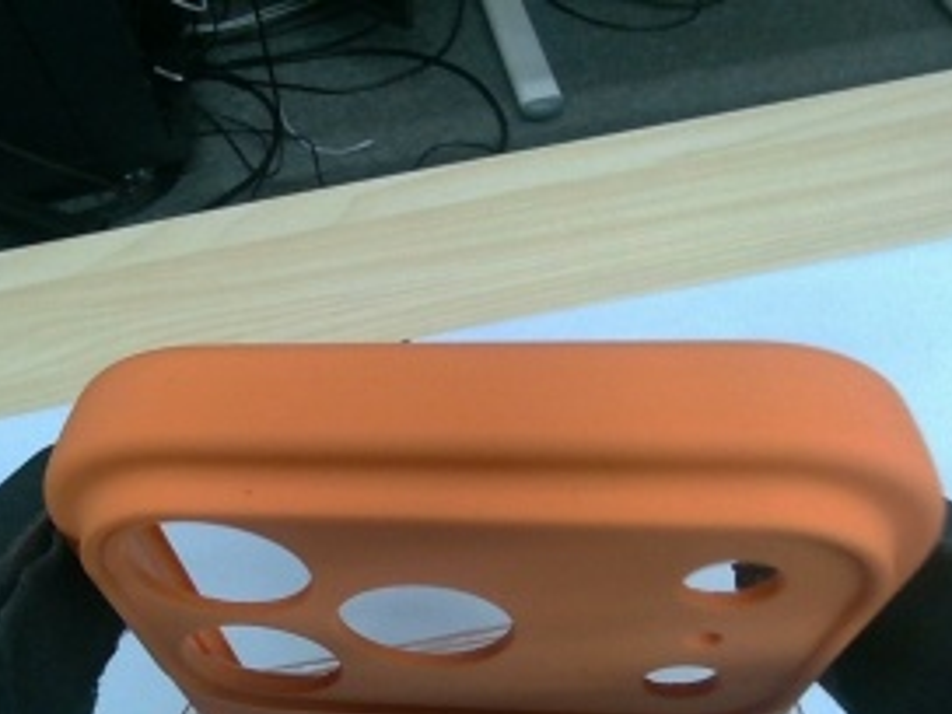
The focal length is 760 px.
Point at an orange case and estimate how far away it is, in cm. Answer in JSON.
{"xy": [533, 477], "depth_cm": 5.7}
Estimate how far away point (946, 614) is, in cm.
6.8
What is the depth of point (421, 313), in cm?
28.4
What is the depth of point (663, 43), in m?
1.323
